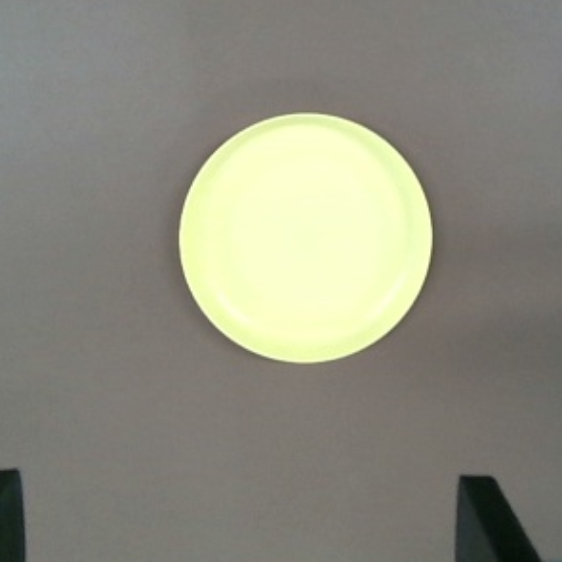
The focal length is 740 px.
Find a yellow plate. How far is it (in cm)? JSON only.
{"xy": [305, 218], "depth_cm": 54.6}
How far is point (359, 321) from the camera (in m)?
0.557
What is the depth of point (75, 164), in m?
0.544
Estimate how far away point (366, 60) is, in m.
0.538
